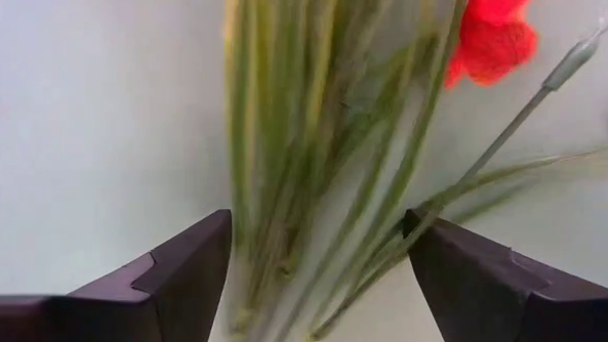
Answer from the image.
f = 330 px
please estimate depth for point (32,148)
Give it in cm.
Roughly 11.9 centimetres.
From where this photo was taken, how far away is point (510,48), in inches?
Roughly 3.6 inches.
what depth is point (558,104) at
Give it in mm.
Roughly 101 millimetres.
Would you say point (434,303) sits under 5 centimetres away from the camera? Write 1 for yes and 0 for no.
0
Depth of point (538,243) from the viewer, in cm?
Roughly 10.7 centimetres.
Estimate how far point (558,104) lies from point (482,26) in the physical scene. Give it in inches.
Roughly 1.4 inches.
